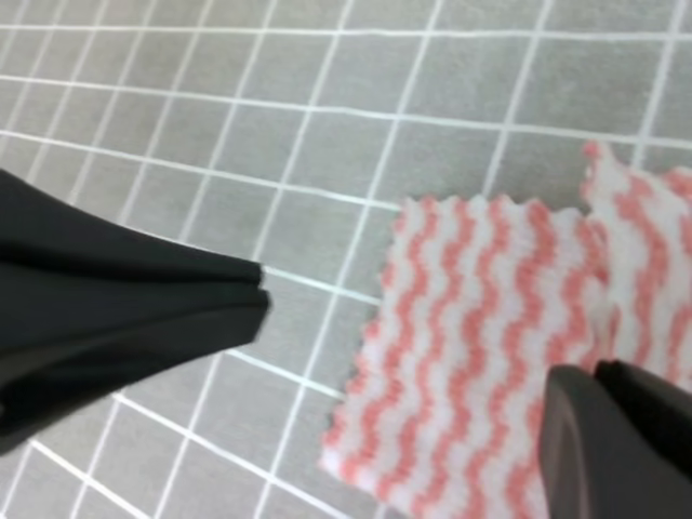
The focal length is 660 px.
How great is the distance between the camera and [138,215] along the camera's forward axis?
323 mm

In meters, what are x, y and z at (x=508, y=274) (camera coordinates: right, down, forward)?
(0.058, -0.001, 0.219)

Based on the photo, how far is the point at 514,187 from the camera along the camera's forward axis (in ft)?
0.760

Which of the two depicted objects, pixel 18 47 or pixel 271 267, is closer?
pixel 271 267

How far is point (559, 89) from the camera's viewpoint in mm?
236

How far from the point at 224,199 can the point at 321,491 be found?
137mm

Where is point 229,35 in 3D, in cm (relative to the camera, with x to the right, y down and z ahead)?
(-5.3, -12.3, 33.3)

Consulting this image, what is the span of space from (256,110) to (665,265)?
19.2cm

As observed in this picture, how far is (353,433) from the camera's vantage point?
231 mm

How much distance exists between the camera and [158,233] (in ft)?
1.025

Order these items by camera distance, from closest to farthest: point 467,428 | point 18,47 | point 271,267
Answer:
1. point 467,428
2. point 271,267
3. point 18,47

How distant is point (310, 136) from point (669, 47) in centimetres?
13.9

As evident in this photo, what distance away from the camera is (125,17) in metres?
0.381

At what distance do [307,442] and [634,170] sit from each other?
0.469 ft

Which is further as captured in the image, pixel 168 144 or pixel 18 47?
pixel 18 47

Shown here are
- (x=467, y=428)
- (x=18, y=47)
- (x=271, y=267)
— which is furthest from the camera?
(x=18, y=47)

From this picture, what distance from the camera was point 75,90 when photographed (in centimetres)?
38.3

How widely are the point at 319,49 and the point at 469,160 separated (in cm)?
10.0

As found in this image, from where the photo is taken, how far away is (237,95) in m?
0.317

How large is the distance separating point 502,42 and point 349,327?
0.405 ft

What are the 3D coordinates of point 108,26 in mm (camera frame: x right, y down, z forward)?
(-132, -147, 387)

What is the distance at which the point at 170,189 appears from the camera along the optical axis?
31.8 cm

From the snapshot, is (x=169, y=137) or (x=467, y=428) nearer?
(x=467, y=428)
